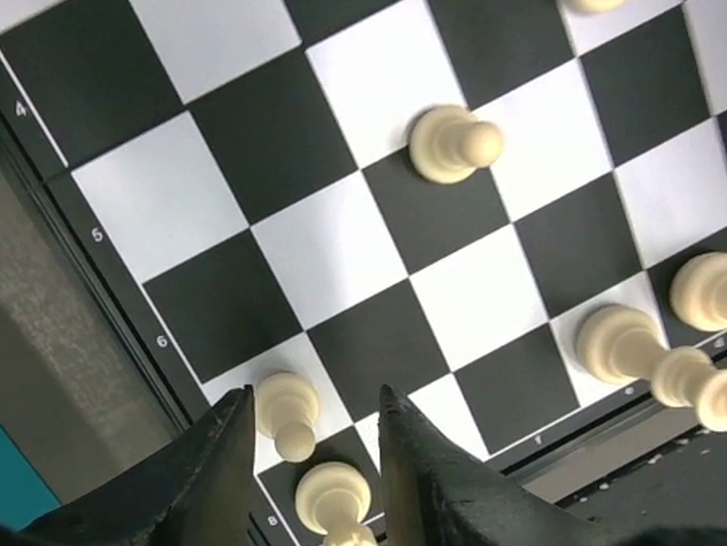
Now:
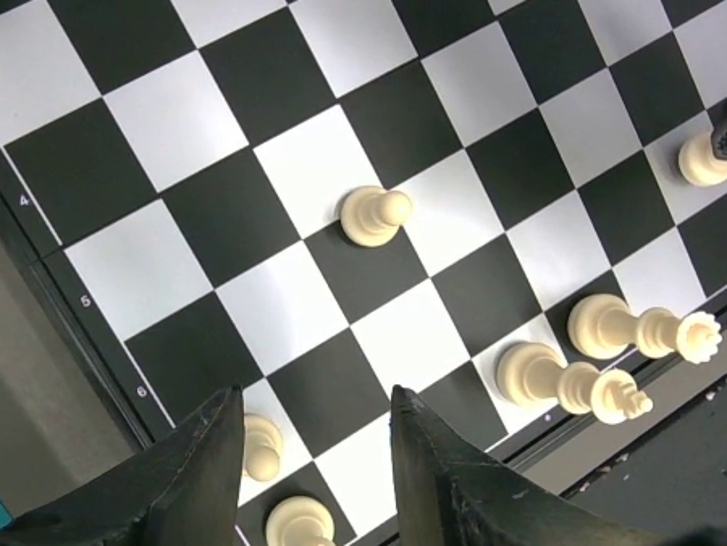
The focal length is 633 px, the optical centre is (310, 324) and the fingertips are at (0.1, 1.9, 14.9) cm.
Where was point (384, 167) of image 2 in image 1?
[470, 79]
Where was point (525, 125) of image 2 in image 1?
[662, 28]
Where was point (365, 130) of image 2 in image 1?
[452, 27]
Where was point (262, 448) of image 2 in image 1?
[294, 425]
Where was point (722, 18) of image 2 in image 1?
out of view
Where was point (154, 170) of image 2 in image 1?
[180, 74]
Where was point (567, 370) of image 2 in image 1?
[669, 356]
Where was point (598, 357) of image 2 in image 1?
[704, 329]
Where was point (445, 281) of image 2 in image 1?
[529, 228]
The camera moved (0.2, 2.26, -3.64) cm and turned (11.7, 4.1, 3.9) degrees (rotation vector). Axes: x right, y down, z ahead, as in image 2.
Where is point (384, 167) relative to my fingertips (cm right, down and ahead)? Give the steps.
Same point in image 1: (470, 79)
Lens distortion: small
Corrected for the turn = (470, 79) rotated by (-11.7, -4.1, -3.9) degrees = (403, 213)
Shift in y = 213 - 167 = 46 px
Pixels from centre = 213 - 324 = -111 px
Depth = (focal length * move down - pixels from centre * move ahead) / shift = (633 * 2.26 - (-111) * (-3.64)) / 46 = (1430.58 - 404.04) / 46 = 1026.54 / 46 = 22.3 cm
Right of the camera = (x - centre x) * depth / focal length = (384 - 310) * 22.3 / 633 = 2.6 cm
Down from the camera = (y - centre y) * depth / focal length = (167 - 324) * 22.3 / 633 = -5.5 cm
From the fingertips = (right, down, depth) - fingertips = (2.6, -5.5, 22.3) - (0.1, 1.9, 14.9) = (2.5, -7.4, 7.4) cm
Between the fingers? no
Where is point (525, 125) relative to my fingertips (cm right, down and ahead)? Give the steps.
Same point in image 1: (662, 28)
Lens distortion: small
Corrected for the turn = (662, 28) rotated by (-11.7, -4.1, -3.9) degrees = (568, 162)
Shift in x = 568 - 525 = 43 px
Pixels from centre = 568 - 310 = 258 px
Depth = (focal length * move right - pixels from centre * move ahead) / shift = (633 * 0.2 - 258 * (-3.64)) / 43 = (126.6 - (-939.12)) / 43 = 1065.72 / 43 = 24.8 cm
Right of the camera = (x - centre x) * depth / focal length = (525 - 310) * 24.8 / 633 = 8.4 cm
Down from the camera = (y - centre y) * depth / focal length = (125 - 324) * 24.8 / 633 = -7.8 cm
From the fingertips = (right, down, depth) - fingertips = (8.4, -7.8, 24.8) - (0.1, 1.9, 14.9) = (8.3, -9.7, 9.9) cm
Between the fingers? no
